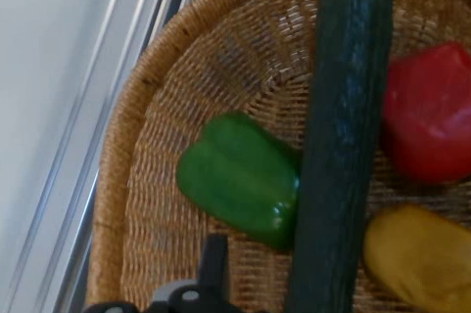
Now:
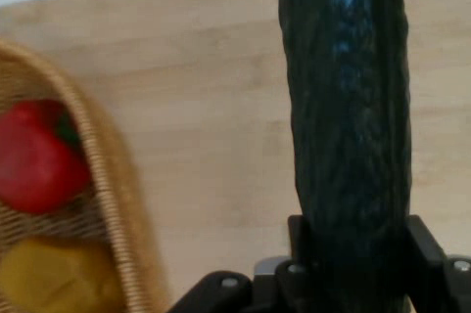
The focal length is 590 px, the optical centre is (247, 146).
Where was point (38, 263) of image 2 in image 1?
[433, 242]
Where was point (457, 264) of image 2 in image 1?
out of view
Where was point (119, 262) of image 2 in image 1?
out of view
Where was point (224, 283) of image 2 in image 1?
on the gripper
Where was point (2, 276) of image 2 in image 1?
[374, 241]
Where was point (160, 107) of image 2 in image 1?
out of view
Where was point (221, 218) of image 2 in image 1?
out of view
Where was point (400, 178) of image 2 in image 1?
moved
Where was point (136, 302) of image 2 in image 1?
out of view
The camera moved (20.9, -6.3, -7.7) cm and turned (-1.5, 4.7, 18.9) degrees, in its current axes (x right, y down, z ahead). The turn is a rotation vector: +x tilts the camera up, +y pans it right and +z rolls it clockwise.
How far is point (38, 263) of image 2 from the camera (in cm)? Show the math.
Match in image 1: (433, 242)
Lens distortion: small
With the camera's turn undone = (433, 242) rotated by (1.5, -4.7, -18.9) degrees = (399, 169)
Parallax in x = 399 - 38 = 361 px
Pixels from centre = 399 - 247 = 152 px
Depth = (focal length * move right - pixels from centre * move ahead) / parallax = (590 * 20.9 - 152 * (-7.7)) / 361 = (12331 - (-1170.4)) / 361 = 13501.4 / 361 = 37.4 cm
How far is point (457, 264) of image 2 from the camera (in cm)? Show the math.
Match in image 1: out of view, so can't triangulate
Estimated depth: about 13.9 cm
